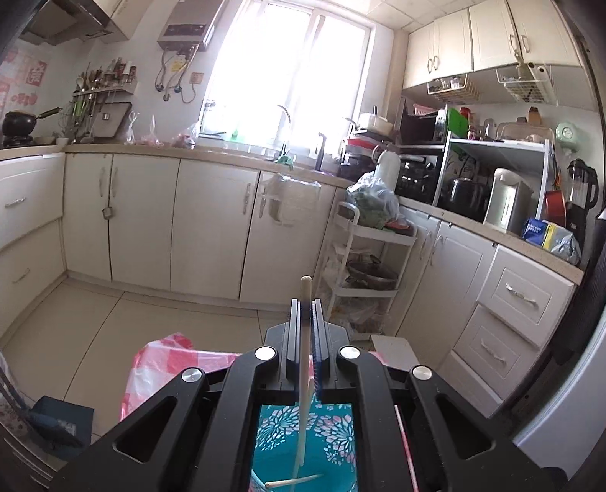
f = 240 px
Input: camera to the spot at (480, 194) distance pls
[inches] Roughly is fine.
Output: 37 inches
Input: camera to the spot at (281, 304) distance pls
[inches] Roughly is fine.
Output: 50 inches
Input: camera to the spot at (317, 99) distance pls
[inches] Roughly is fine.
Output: 59 inches
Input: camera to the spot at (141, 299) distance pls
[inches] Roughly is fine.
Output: 40 inches
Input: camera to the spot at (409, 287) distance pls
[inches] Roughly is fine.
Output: 42 inches
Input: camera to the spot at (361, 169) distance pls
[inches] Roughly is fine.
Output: 57 inches
